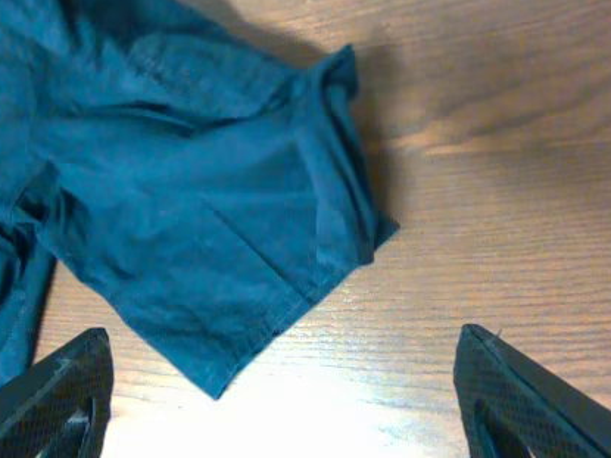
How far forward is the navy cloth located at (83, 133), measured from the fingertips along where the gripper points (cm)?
28.3 centimeters.
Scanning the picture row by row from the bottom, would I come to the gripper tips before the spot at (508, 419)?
No.
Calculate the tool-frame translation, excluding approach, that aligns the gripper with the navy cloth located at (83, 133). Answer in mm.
Left by 155 millimeters, down by 42 millimeters.
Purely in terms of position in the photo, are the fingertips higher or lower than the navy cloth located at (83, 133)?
Lower.
